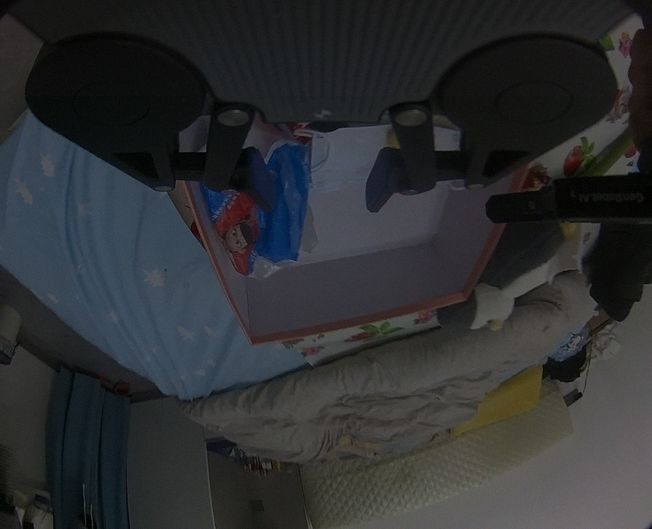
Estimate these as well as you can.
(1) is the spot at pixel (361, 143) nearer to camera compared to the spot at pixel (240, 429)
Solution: Yes
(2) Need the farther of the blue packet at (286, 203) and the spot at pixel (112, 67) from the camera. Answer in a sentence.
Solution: The blue packet at (286, 203) lies farther out.
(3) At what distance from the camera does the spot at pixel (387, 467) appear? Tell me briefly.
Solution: Somewhere near 151 centimeters.
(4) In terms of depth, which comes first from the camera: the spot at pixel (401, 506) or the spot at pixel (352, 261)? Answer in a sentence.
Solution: Pretty sure it's the spot at pixel (352, 261).
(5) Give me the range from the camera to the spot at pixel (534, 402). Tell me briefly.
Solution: 143 centimeters or so.
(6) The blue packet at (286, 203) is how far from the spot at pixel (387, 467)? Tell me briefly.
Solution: Roughly 179 centimeters.
